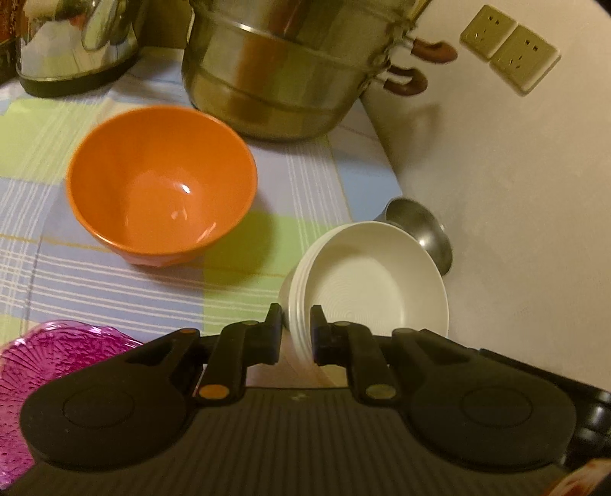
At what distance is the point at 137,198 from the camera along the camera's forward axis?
0.238 meters

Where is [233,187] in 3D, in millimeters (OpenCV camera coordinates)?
(-53, -44, 231)

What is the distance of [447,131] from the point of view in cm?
37.0

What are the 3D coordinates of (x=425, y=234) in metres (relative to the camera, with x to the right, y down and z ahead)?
(0.171, -0.008, 0.356)

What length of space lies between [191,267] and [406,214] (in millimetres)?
269

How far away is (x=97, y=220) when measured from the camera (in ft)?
0.600

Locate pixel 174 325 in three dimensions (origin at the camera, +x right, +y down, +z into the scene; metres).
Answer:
(-0.101, 0.069, 0.210)

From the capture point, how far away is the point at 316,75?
26.7 cm

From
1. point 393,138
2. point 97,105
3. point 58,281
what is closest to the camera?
point 58,281

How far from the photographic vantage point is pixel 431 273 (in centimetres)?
18.9

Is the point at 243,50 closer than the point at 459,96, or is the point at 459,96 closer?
the point at 243,50

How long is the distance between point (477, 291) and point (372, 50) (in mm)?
313

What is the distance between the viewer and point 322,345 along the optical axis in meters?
0.100

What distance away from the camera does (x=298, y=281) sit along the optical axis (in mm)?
147

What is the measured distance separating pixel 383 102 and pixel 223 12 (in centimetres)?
39.3

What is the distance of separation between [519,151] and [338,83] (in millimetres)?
237

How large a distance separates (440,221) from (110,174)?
409mm

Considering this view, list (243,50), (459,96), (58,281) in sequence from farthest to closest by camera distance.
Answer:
(459,96) → (243,50) → (58,281)

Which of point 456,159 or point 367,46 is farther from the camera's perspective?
point 456,159

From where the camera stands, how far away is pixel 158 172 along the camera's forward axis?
247 millimetres

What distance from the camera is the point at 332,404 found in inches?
2.22

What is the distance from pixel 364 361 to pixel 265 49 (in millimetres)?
282

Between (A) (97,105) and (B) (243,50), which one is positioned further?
(A) (97,105)
